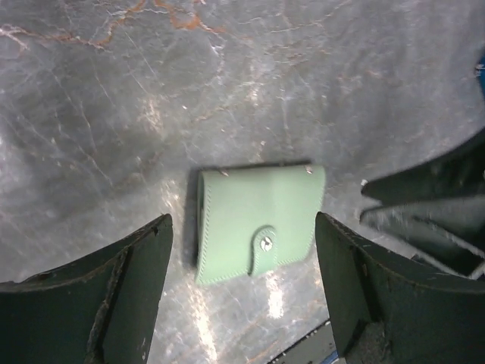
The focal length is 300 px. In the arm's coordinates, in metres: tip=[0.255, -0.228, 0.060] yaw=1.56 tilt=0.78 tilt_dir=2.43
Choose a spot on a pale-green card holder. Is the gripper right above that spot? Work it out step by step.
Pale-green card holder: pixel (256, 212)
Spot straight below the gripper: (205, 197)
Offset right in the picture: about 0.037 m
Offset up in the picture: about -0.018 m
Picture right, in the arm's axes = (cos(yaw), sin(yaw)) = (cos(1.56), sin(1.56)) = (0.011, 1.000)
Picture up, in the arm's axes = (-sin(yaw), cos(yaw)) = (-1.000, 0.011)
Move = offset right * picture right + offset up * picture up = 0.037 * (0.011, 1.000) + (-0.018) * (-1.000, 0.011) = (0.018, 0.037) m
Target = tip + move = (0.255, -0.228) + (0.018, 0.037) = (0.273, -0.191) m
Length of the move = sqrt(0.018^2 + 0.037^2) = 0.041 m
Lined up (within 0.02 m)? 0.041 >= 0.02, so no
